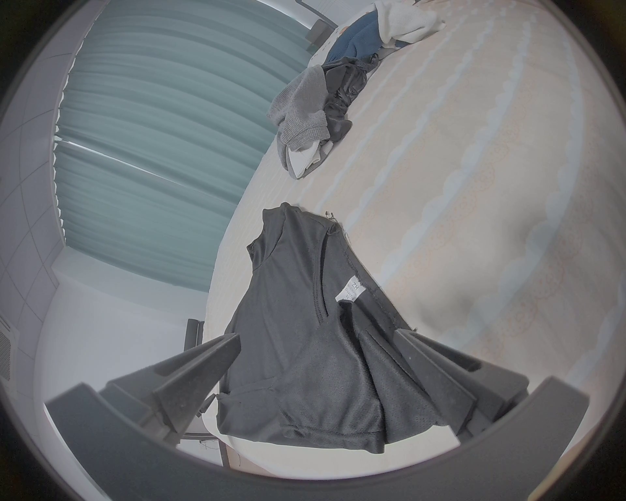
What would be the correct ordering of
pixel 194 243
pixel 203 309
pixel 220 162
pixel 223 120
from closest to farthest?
pixel 223 120, pixel 220 162, pixel 194 243, pixel 203 309

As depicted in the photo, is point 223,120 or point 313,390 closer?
point 313,390

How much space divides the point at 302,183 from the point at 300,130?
113mm

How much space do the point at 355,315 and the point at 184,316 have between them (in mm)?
2727

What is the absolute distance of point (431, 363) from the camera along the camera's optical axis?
52mm

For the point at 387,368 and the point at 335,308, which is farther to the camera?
the point at 335,308

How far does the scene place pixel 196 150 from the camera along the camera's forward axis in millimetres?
1143

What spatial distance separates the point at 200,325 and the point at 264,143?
7.860 ft

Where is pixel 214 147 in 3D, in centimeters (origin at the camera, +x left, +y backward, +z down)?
(84.1, -118.0, -87.4)

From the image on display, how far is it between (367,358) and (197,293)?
2908 mm

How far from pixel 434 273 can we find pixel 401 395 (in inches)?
3.48

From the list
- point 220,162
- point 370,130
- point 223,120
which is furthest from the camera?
point 220,162

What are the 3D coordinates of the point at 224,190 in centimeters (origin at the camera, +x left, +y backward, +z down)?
(84.4, -146.4, -57.5)

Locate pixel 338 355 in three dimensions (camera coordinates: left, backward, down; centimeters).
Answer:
(-2.3, -13.6, 9.4)

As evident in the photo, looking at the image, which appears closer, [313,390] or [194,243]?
[313,390]

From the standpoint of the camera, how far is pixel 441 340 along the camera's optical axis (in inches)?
3.43

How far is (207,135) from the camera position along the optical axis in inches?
43.27

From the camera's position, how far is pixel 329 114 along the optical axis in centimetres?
25.6

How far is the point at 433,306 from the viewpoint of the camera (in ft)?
0.327

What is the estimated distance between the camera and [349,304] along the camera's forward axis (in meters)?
0.147

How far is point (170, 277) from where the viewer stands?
1960 millimetres

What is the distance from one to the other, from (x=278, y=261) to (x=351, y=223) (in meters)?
0.167

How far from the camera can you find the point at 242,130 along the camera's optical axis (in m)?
1.163
